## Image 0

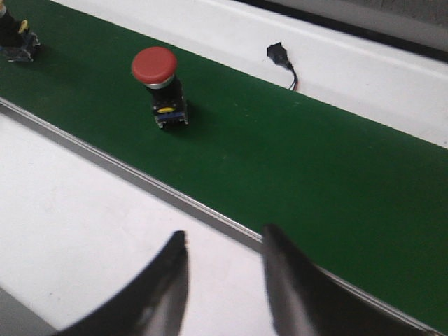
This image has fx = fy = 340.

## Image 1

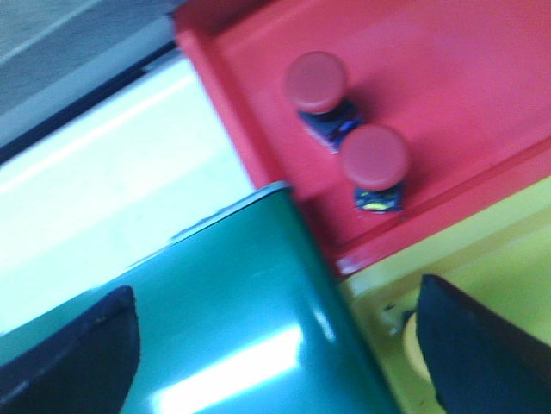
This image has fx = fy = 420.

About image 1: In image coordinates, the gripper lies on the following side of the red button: left.
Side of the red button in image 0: left.
